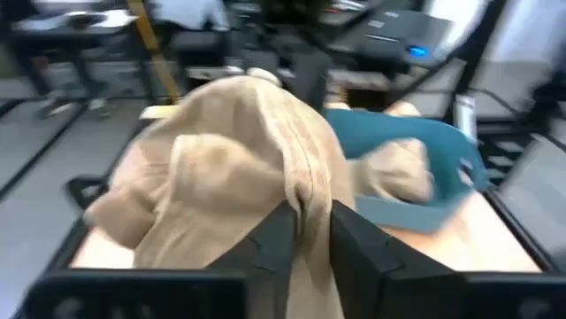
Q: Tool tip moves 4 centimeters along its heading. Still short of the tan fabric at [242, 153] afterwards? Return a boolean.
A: False
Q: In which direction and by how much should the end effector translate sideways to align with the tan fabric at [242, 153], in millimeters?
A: left by 29
